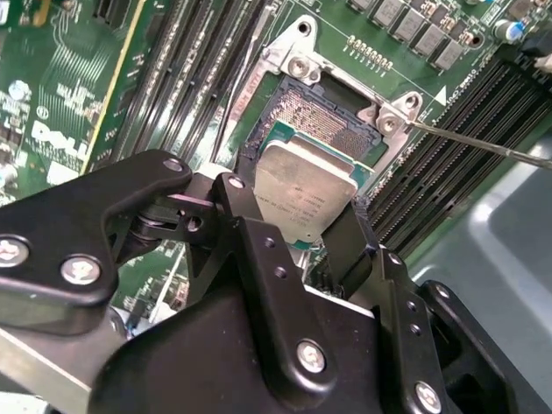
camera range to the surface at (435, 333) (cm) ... 10.6
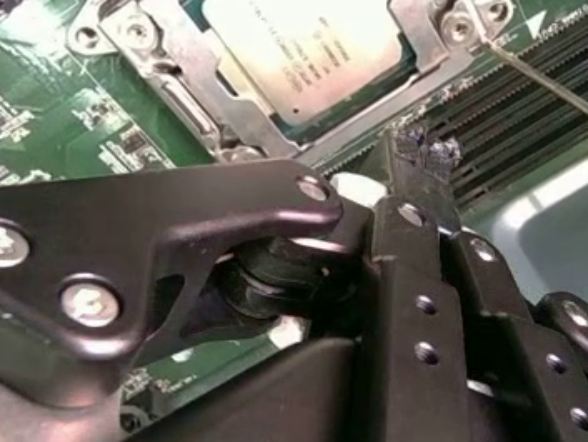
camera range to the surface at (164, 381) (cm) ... 24.5
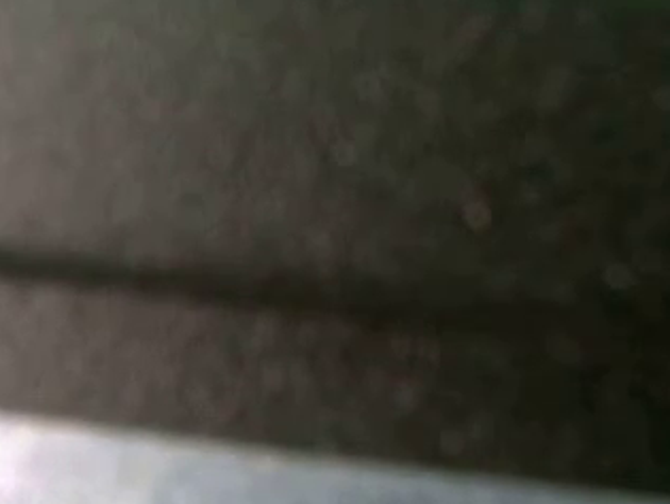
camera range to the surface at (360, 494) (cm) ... 16.4
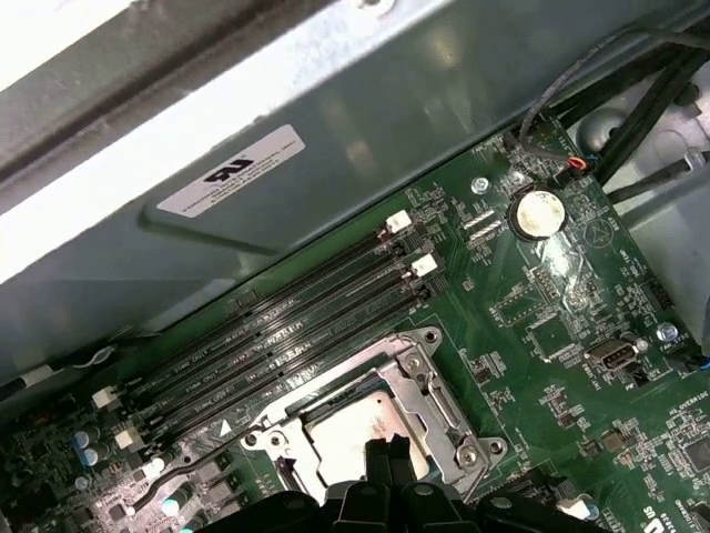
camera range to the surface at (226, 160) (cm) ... 8.2
